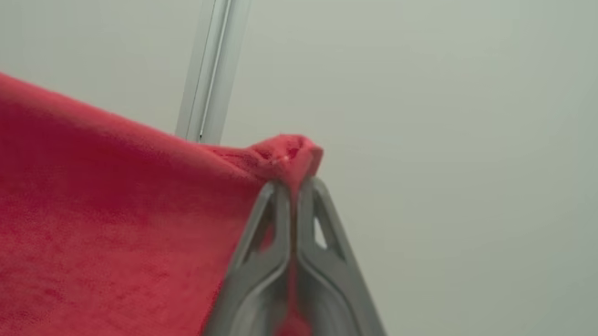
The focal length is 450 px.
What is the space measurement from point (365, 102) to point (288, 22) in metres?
0.17

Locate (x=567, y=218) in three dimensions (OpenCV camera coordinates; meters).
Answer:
(0.386, 0.073, 0.658)

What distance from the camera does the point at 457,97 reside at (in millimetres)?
653

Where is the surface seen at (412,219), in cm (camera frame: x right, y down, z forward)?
(16.7, 7.6, 67.2)

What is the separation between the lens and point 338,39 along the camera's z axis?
65.8 centimetres

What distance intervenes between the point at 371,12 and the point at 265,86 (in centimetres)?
18.8

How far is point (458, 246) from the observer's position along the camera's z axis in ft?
2.19

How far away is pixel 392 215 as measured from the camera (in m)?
0.67

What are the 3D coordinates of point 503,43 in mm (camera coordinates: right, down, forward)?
(291, -178, 641)

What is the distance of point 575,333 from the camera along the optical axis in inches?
25.95

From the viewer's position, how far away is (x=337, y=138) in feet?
2.20

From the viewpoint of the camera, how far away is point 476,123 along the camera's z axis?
655mm

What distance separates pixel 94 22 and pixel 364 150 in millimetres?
457

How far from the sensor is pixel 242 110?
2.219 ft

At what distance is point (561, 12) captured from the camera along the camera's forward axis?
2.065ft

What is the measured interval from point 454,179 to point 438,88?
0.14 m

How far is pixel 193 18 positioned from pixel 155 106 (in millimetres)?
145

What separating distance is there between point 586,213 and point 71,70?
2.599 feet
